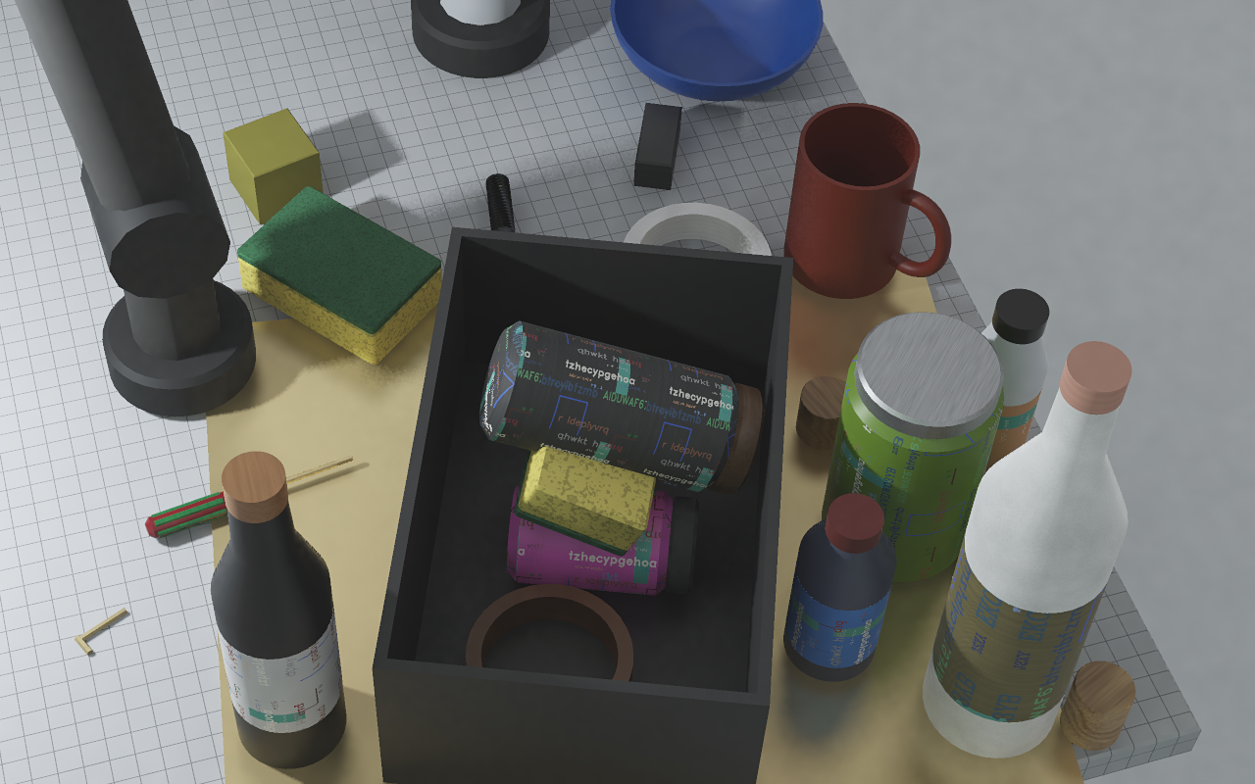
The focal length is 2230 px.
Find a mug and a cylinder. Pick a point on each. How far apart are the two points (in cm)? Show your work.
Mug: at (857, 220), depth ≈ 138.1 cm
Cylinder: at (820, 412), depth ≈ 134.2 cm
Difference across the image ≈ 12.1 cm
Depth difference = 138.1 − 134.2 = 3.9 cm
Straight-line distance = √(difference across the image² + depth difference²) = √(12.1² + 3.9²) = 12.7 cm
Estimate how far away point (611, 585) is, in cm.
126.1
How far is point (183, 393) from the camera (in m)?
1.338
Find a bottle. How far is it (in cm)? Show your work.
Location: (840, 591)
Opposite edges: (793, 577), (888, 596)
Apparent span = √((888 − 793)² + (596 − 577)²) = 97 px
Actual span ≈ 5.2 cm
Distance from the camera = focal length × actual span ÷ apparent span = 2230 × 5.2 ÷ 97 = 119.5 cm
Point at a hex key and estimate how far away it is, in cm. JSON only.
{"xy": [96, 629], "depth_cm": 126.4}
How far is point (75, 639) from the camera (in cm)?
126.0
